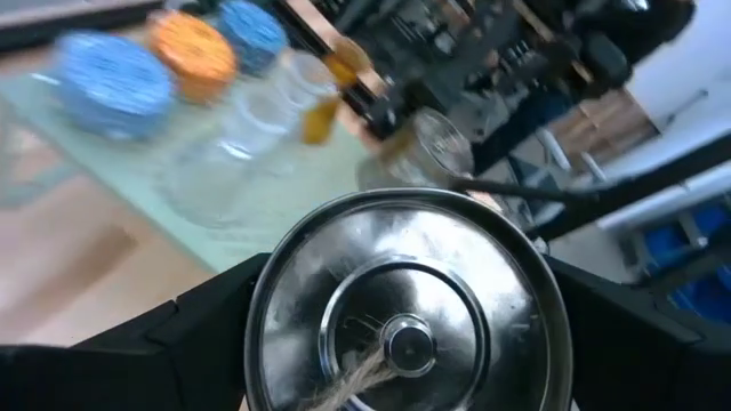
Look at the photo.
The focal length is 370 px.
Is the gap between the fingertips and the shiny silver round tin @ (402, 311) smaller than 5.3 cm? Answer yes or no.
Yes
